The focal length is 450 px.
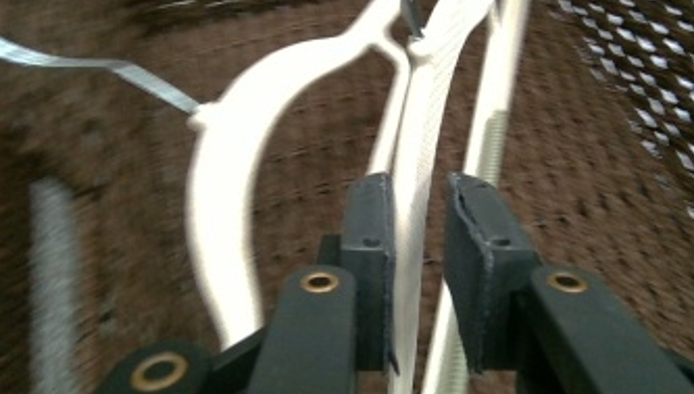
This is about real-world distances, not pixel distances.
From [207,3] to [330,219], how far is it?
0.15 m

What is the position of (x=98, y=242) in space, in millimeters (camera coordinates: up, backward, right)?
(-16, -158, -84)

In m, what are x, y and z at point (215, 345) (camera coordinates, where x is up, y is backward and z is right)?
(-0.064, -0.199, -0.056)

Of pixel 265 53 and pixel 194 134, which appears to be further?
pixel 265 53

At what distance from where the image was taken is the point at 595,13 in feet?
0.81

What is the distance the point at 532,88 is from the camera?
0.820ft

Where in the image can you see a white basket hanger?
[419,144]

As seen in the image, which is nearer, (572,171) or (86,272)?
(86,272)

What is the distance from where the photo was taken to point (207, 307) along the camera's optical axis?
20.7cm

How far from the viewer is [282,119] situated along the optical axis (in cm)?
24.7

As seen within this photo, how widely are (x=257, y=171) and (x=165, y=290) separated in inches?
2.80

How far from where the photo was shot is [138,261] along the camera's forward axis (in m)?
0.18

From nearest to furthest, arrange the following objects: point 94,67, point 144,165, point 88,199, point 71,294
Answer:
1. point 71,294
2. point 88,199
3. point 94,67
4. point 144,165

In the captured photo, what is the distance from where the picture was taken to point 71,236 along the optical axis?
0.14 metres

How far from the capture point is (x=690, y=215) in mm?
215

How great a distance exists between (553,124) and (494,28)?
2.80 inches

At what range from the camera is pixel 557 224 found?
0.22m

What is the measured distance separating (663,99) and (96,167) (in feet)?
0.85
